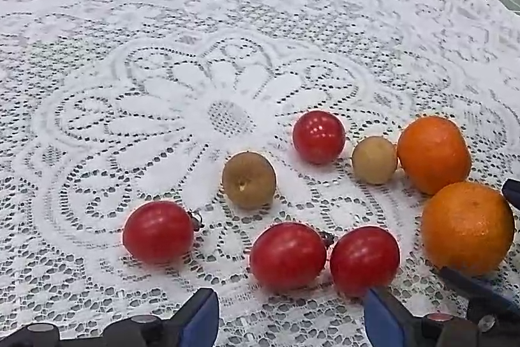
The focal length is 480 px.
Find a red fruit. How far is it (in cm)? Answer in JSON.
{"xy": [318, 134], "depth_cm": 25.7}
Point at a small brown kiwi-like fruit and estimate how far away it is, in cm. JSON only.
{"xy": [250, 180], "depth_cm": 22.7}
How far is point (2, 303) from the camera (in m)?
0.176
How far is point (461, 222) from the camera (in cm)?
20.7
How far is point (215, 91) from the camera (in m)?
0.306
